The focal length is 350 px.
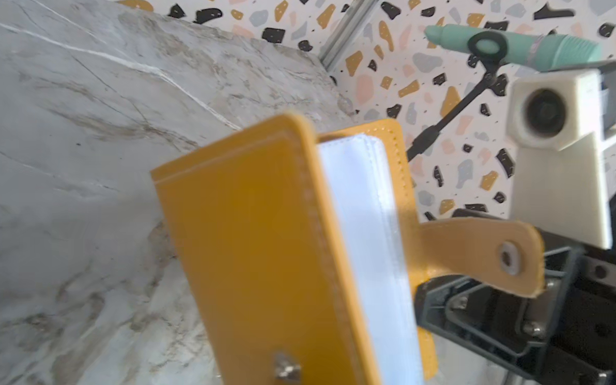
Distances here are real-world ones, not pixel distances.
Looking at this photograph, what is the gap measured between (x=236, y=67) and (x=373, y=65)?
0.348 metres

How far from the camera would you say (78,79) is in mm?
392

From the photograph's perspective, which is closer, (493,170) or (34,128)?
(34,128)

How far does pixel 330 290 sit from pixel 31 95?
38.8 cm

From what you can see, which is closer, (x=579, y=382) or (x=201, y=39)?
(x=579, y=382)

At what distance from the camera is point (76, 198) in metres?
0.318

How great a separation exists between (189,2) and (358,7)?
36.5 centimetres

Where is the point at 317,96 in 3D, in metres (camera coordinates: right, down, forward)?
(0.022, -0.170, 0.694)

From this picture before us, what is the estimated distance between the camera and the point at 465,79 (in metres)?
0.681

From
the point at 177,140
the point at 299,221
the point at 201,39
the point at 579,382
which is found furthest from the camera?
the point at 201,39

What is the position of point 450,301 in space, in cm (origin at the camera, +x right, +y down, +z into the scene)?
(5.9, 4.2, 13.6)

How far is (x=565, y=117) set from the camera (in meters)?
0.148

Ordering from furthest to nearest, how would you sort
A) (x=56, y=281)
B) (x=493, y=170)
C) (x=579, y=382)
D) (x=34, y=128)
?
(x=493, y=170), (x=34, y=128), (x=56, y=281), (x=579, y=382)

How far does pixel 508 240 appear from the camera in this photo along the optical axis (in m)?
0.104

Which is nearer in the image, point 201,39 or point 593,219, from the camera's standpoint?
point 593,219

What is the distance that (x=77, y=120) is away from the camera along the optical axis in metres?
0.363

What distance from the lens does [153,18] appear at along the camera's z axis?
526 mm

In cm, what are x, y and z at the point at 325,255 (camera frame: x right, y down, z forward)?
(0.4, 1.3, 7.3)

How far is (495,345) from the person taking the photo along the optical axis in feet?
0.494

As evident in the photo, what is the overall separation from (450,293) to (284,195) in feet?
0.311

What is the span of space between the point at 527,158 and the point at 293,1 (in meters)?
0.616

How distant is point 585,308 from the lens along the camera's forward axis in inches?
5.76

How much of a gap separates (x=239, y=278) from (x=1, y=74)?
374mm
